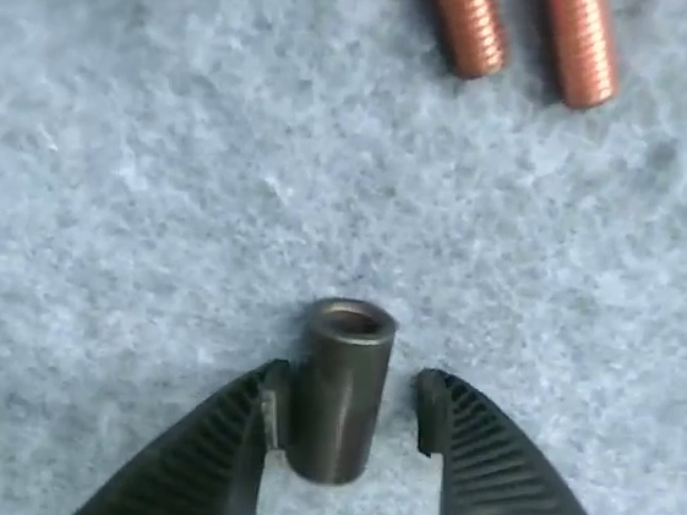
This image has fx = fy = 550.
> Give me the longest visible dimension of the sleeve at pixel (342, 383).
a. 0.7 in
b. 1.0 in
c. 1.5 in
c. 1.5 in
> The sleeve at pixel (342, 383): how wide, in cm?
1.9 cm
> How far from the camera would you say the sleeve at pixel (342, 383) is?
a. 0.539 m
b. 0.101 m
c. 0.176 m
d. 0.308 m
b. 0.101 m
